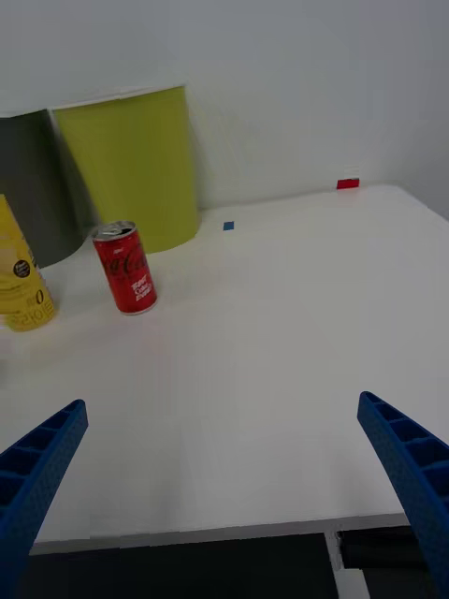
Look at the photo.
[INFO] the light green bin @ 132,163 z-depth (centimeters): 51
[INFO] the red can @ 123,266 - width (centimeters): 5
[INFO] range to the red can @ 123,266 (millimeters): 417
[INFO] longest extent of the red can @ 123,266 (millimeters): 113
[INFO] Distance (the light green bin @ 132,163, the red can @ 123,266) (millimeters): 183
